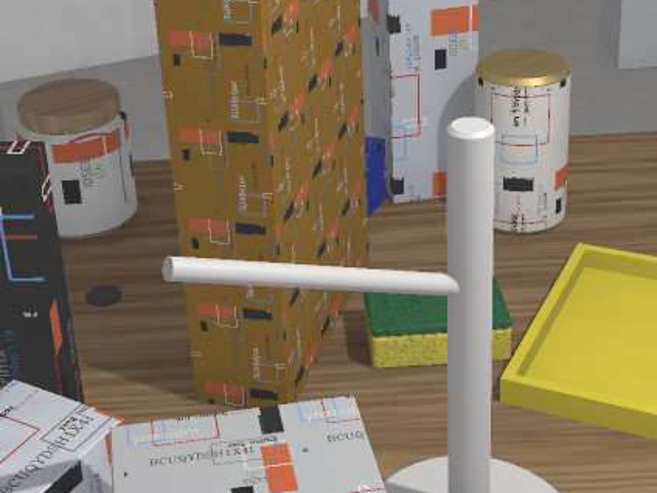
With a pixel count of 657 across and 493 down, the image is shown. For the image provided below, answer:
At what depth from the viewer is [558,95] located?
0.891 metres

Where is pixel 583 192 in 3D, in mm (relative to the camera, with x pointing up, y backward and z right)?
(42, -996, 194)

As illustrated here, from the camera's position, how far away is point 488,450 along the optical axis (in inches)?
24.99

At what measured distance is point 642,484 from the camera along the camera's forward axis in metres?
0.704

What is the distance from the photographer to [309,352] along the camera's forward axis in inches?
31.23

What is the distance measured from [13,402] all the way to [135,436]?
188 millimetres

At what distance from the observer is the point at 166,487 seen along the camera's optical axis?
46.1 cm

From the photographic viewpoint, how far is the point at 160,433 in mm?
488

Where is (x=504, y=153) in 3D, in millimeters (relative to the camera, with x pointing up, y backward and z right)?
(66, -909, 123)

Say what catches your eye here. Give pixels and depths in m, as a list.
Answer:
- coin (103, 296): 0.886 m
- jar (83, 153): 0.924 m

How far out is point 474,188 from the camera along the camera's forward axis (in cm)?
55.9

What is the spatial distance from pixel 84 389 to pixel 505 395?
0.256m

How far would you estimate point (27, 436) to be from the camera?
62.7 cm
